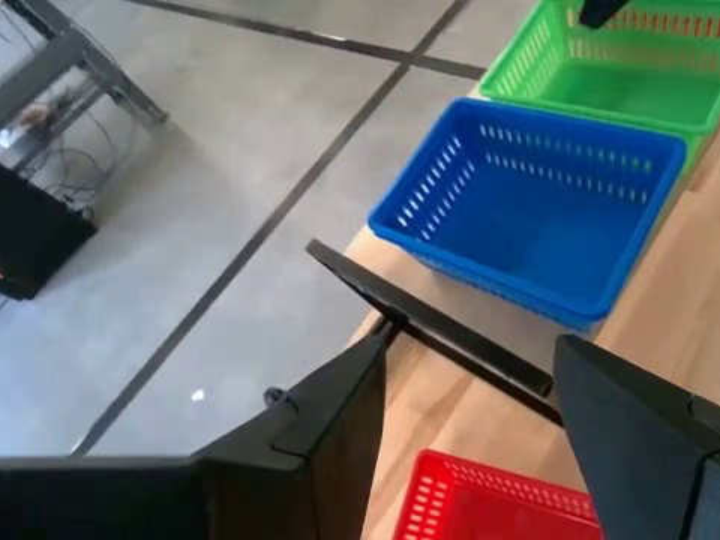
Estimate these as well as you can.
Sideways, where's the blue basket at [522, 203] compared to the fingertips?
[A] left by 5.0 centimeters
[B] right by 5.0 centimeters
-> [B]
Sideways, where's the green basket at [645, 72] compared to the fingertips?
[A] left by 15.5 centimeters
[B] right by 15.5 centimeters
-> [B]
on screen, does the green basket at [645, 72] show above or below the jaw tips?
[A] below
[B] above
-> [B]
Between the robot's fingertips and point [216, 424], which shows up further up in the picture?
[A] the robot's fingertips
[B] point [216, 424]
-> [A]
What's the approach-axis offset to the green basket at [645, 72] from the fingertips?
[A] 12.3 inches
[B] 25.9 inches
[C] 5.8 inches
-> [A]
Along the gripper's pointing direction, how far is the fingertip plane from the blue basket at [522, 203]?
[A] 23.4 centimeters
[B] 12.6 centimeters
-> [A]
